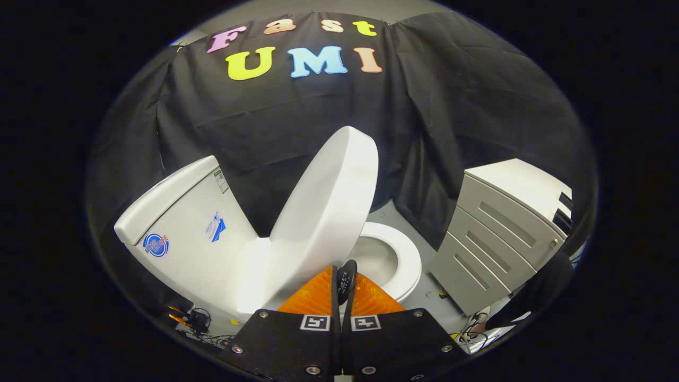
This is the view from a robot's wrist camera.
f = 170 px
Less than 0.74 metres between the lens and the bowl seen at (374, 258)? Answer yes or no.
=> yes
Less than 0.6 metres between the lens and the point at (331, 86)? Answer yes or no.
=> no
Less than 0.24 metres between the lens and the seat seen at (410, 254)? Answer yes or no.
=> no
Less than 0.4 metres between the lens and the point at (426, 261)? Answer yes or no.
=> no
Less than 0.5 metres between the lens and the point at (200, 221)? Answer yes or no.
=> yes
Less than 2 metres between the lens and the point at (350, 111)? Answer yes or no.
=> yes
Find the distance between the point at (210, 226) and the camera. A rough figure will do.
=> 0.30 metres
